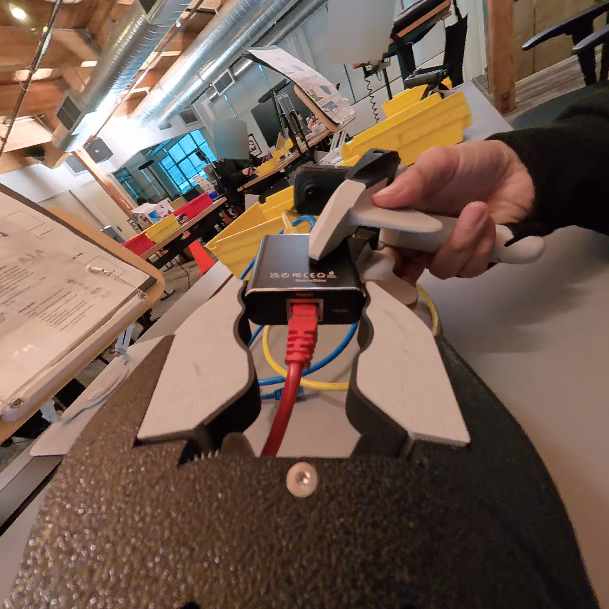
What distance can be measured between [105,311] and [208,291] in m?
0.24

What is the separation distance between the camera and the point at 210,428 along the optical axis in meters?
0.06

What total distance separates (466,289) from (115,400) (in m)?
0.28

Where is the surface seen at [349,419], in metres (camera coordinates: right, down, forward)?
(0.014, 0.035, 0.079)

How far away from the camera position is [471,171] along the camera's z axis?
163 mm

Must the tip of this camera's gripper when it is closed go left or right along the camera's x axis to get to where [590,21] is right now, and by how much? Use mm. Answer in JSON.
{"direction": "right", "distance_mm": 999}

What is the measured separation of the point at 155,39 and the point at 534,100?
15.029ft

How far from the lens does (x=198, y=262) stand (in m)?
3.52

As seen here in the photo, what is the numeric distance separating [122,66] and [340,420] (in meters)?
5.27

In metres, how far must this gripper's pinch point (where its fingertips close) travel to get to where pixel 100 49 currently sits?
6.32

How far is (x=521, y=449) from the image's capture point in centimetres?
5.8

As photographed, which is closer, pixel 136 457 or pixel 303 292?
pixel 136 457

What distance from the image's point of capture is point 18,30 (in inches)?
125.96

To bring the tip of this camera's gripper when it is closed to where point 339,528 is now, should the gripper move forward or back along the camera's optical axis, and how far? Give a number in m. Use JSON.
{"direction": "back", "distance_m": 0.100}

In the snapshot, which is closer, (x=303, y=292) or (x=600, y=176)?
(x=303, y=292)

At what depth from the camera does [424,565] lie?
3.9cm

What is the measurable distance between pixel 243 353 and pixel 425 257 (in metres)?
0.16

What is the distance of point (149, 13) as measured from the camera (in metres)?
2.84

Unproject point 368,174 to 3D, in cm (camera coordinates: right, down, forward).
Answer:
(3.8, -7.7, 15.1)

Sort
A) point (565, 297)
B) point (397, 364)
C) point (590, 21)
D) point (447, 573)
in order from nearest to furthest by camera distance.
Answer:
1. point (447, 573)
2. point (397, 364)
3. point (565, 297)
4. point (590, 21)

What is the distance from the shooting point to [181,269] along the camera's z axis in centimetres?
466.2

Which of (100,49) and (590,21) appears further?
(100,49)

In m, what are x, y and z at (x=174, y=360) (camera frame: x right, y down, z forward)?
(-0.040, 0.018, 0.079)

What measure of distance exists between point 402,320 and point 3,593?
16.58 inches

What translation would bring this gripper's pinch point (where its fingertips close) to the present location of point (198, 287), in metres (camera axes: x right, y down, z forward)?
(-0.284, -0.034, 0.540)

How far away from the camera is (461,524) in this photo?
43 millimetres

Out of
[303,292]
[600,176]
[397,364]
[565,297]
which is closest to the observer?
[397,364]
